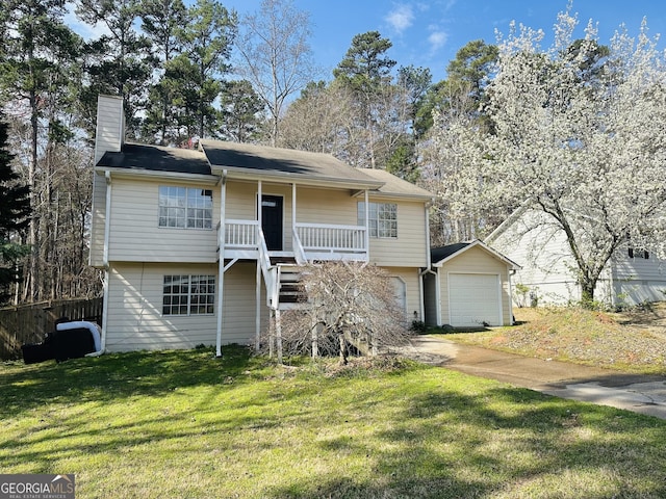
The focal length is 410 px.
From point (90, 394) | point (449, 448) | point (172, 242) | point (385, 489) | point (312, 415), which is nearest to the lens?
point (385, 489)

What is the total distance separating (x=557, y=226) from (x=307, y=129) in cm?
1641

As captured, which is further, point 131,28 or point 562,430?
point 131,28

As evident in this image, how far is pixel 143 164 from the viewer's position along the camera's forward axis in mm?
12047

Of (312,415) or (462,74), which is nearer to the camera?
(312,415)

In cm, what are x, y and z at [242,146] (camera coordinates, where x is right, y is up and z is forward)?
(-328, 378, 1507)

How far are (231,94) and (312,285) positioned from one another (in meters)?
24.4

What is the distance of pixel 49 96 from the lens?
2152 centimetres

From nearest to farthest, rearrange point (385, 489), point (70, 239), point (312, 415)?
point (385, 489) → point (312, 415) → point (70, 239)

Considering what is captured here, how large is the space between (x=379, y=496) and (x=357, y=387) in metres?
3.62

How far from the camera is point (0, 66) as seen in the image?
59.8ft

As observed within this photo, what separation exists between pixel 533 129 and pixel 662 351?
7672mm

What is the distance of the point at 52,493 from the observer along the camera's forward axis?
3773 millimetres

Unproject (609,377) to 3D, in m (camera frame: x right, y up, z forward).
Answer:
(4.81, -2.24, 7.19)

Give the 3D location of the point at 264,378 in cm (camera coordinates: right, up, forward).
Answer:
(-131, -248, 793)

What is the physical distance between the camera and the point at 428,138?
29.0 m

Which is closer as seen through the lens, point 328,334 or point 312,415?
point 312,415

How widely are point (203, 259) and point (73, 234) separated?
15.7 meters

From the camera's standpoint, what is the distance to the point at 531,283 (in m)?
21.6

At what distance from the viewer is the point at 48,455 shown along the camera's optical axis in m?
4.57

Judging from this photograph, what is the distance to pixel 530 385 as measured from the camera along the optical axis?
6.80 meters

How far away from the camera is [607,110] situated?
45.0ft

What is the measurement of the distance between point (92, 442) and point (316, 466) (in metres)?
2.91
